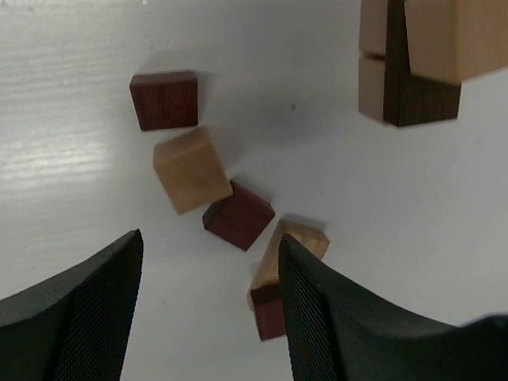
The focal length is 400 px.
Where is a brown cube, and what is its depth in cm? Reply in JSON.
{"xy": [268, 304], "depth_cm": 23.1}
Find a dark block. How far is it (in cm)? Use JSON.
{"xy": [165, 98], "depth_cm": 18.3}
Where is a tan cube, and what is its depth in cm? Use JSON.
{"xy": [190, 171], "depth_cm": 18.9}
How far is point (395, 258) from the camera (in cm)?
26.6
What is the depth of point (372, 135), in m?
0.23
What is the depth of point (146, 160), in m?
0.21
